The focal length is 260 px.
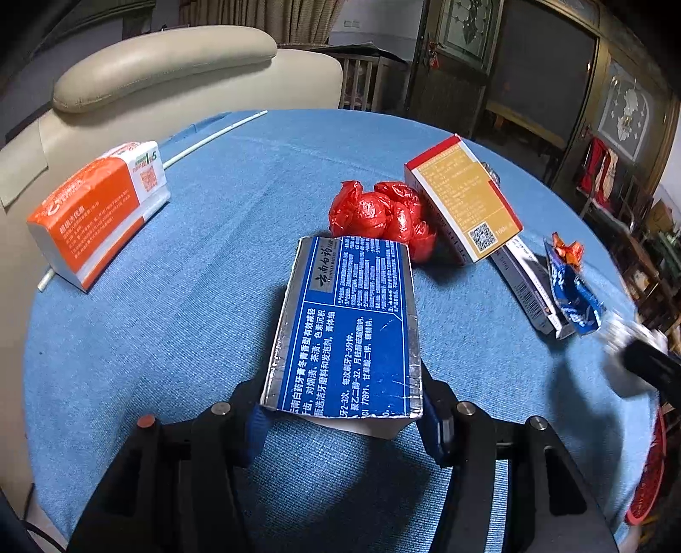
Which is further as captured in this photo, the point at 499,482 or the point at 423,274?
the point at 423,274

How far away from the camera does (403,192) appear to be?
0.161m

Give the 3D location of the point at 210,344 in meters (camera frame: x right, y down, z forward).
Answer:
(-0.074, 0.030, 0.134)

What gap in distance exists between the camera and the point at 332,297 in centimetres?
10.9

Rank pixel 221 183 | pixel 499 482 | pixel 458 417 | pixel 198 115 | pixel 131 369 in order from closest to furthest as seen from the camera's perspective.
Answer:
pixel 458 417 → pixel 499 482 → pixel 131 369 → pixel 221 183 → pixel 198 115

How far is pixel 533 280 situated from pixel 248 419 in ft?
0.715

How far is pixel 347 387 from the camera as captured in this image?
0.284 feet

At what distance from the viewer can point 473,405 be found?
7.5 centimetres

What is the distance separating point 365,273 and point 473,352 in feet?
0.296

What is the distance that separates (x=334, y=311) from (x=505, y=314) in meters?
0.142

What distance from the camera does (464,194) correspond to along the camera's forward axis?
148 mm

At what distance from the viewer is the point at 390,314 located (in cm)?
10.6

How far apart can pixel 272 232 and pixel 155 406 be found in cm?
15.2

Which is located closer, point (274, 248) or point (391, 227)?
point (391, 227)

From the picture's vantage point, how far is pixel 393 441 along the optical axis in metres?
0.110

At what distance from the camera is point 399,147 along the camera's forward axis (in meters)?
0.379

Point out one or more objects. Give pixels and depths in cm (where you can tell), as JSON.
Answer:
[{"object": "blue tablecloth", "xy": [170, 340], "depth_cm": 13.1}, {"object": "orange tissue pack", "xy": [98, 212]}, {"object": "red crumpled wrapper", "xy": [383, 217], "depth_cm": 15.3}, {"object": "blue toothpaste box", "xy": [349, 327], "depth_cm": 10.1}, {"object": "leaning yellow-and-red carton", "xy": [466, 199], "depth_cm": 14.8}, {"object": "thin white stick", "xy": [212, 136], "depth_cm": 36.3}]

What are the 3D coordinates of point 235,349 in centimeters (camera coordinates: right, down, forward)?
(-5.8, 3.2, 13.4)
